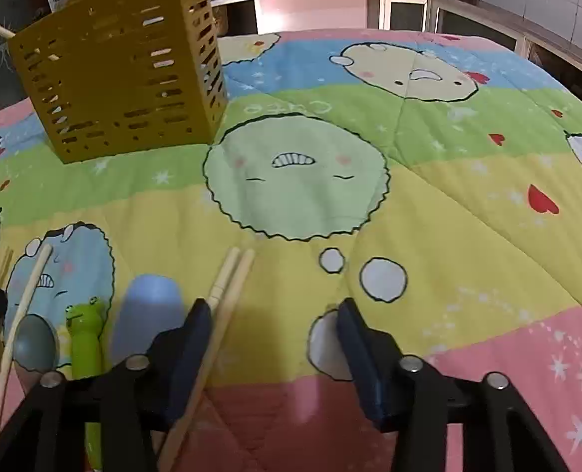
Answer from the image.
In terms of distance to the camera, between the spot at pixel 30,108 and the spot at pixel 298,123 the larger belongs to the spot at pixel 30,108.
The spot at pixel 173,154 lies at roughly 19.8 cm from the camera.
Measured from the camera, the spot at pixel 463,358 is 10.7 cm away.
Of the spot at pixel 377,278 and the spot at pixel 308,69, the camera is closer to the spot at pixel 377,278.
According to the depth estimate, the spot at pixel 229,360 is 11.6 cm from the camera.
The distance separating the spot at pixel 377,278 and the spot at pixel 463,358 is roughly 5.4 cm.
